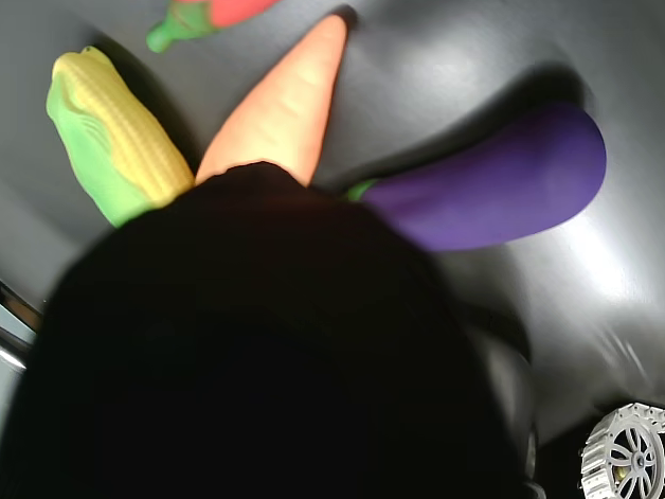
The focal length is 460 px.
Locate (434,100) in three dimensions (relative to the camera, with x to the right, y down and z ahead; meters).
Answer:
(0.042, -0.061, 0.176)

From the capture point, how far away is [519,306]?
254 mm

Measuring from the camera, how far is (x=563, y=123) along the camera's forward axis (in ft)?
0.458

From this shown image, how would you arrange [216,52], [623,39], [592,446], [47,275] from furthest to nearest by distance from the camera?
[47,275], [592,446], [216,52], [623,39]

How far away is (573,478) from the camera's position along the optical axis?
11.98 inches

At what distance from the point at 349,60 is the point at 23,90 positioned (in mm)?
202

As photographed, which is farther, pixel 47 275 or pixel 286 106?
pixel 47 275

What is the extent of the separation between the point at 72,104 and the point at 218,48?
70 millimetres

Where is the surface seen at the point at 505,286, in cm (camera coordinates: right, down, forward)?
(9.8, 2.1, 24.4)

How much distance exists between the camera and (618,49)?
13.4 centimetres

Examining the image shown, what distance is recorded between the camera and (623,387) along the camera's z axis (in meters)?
0.290

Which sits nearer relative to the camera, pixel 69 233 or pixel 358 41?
pixel 358 41

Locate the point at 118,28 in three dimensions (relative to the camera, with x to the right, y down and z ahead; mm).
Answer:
(-102, -107, 176)

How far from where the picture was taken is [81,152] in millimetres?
179

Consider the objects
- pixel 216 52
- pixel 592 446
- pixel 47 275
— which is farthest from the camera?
pixel 47 275

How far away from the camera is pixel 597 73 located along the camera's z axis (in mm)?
145

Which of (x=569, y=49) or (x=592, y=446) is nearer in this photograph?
(x=569, y=49)

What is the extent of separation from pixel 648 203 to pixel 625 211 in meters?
0.015

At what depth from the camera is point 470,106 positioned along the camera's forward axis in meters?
0.174

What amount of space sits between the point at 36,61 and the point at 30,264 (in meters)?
0.234

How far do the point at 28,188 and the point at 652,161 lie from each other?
0.393m

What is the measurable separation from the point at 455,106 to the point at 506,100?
2.2cm

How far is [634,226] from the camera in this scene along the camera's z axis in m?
0.191
